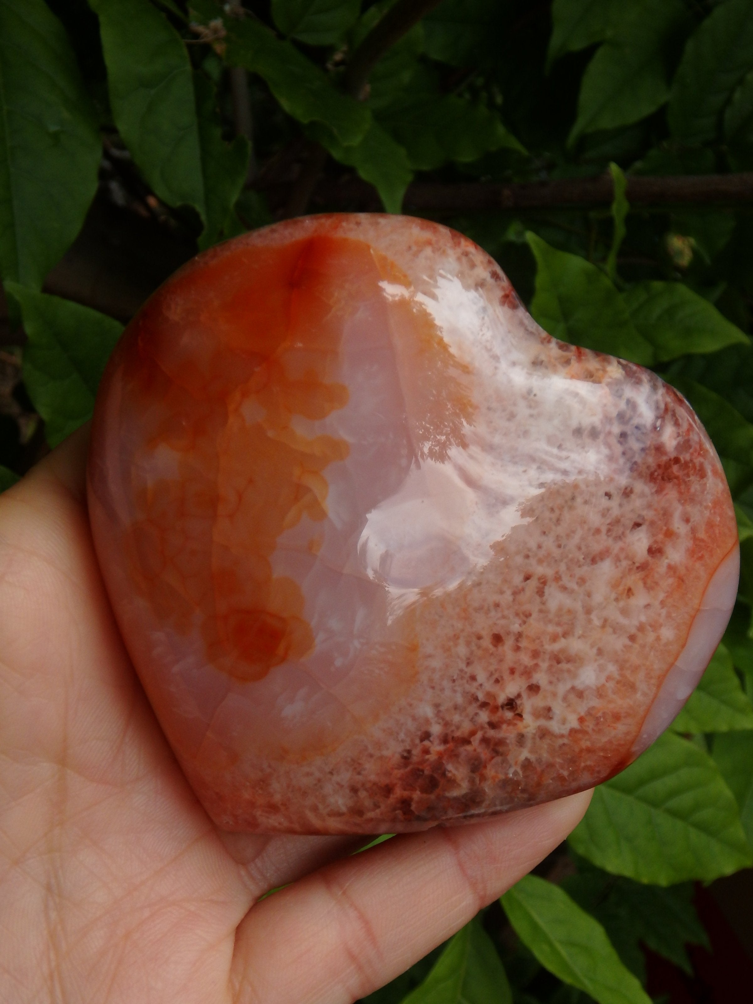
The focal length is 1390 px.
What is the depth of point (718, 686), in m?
0.242
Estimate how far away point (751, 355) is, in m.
0.268
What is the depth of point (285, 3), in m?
0.230
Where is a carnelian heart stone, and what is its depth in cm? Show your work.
Location: (396, 531)
Opposite edges: (120, 345), (672, 717)
Span in the image = sqrt((672 - 120)^2 + (717 - 345)^2) = 666 px
Real span ≈ 9.3 cm
Depth = focal length * real span / span in the image = 1390 * 9.3 / 666 = 19.4 cm
